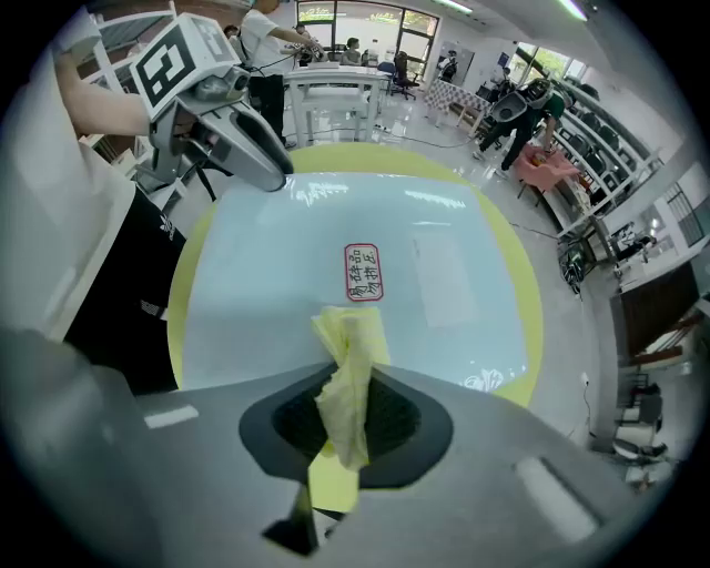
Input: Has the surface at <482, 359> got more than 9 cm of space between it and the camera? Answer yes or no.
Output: Yes
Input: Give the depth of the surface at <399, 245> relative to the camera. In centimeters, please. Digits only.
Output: 13.5
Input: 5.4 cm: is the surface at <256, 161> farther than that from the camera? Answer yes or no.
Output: Yes
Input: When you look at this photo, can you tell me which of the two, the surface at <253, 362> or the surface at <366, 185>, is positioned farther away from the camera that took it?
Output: surface at <366, 185>
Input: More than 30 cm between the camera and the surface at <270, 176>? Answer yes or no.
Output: No
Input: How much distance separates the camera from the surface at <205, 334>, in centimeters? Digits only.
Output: 11.1
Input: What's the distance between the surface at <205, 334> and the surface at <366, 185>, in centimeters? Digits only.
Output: 19.9
